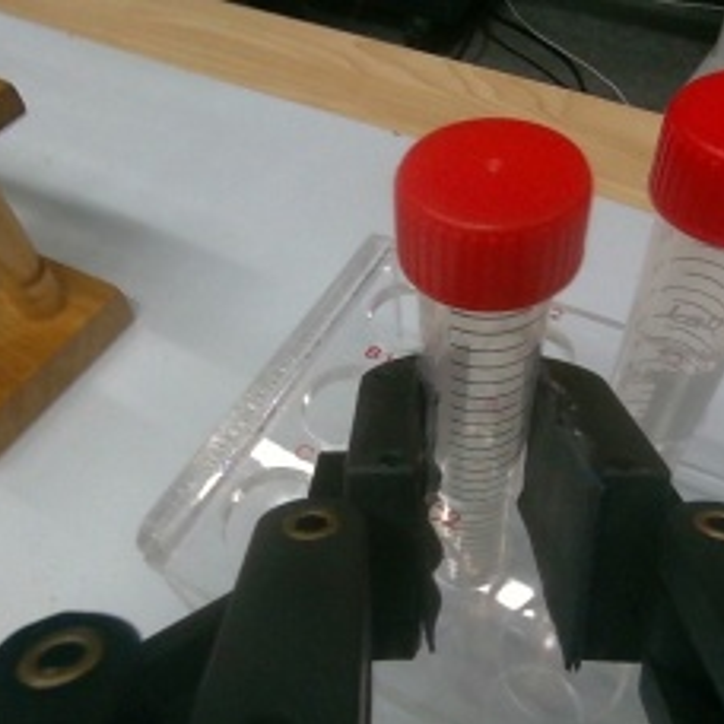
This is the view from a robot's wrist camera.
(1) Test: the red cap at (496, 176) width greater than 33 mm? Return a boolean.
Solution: false
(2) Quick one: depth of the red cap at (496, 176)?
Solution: The range from the camera to the red cap at (496, 176) is 58 mm.
